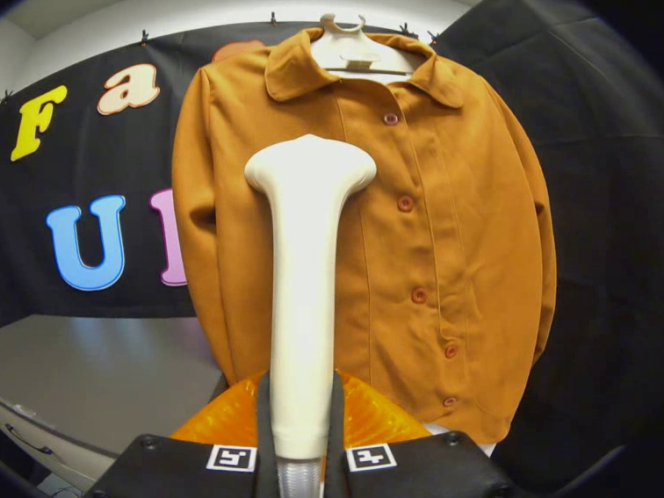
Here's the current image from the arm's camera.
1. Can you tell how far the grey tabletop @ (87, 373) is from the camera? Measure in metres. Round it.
That's 0.20 metres.
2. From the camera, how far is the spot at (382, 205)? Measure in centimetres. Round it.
27 centimetres, roughly.
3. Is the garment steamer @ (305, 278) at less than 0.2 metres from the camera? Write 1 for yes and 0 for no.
1
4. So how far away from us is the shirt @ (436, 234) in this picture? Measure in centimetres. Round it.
Maybe 28 centimetres.
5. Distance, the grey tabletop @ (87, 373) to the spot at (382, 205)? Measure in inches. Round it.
~15 inches
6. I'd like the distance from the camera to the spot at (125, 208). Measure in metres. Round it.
I'd say 0.68 metres.
